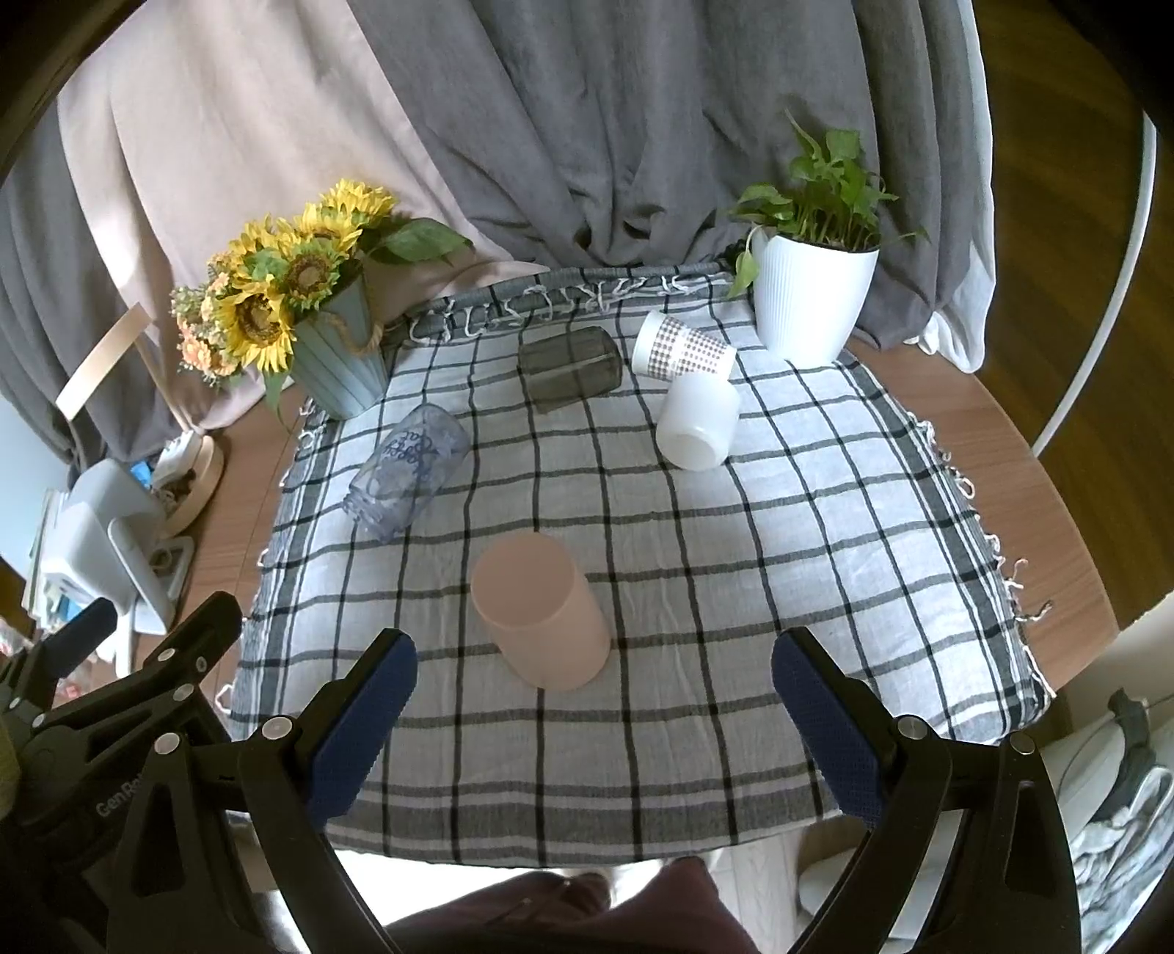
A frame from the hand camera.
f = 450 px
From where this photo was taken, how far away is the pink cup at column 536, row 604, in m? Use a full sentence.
From the lens, the pink cup at column 536, row 604 is about 0.221 m away.
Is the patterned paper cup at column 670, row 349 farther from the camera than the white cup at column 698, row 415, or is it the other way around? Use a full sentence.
Given the patterned paper cup at column 670, row 349 and the white cup at column 698, row 415, the farther one from the lens is the patterned paper cup.
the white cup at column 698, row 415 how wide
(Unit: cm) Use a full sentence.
Edge to edge, the white cup at column 698, row 415 spans 6.3 cm.
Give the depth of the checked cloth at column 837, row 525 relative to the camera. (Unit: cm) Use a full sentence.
Looking through the camera, the checked cloth at column 837, row 525 is about 33.7 cm away.
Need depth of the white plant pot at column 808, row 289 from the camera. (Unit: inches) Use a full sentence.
The distance between the lens and the white plant pot at column 808, row 289 is 14.7 in.
